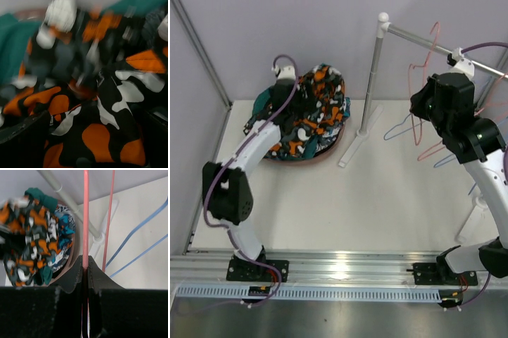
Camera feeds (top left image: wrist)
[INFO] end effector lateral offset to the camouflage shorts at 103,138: right 0.9 cm
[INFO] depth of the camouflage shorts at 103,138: 11.7 cm
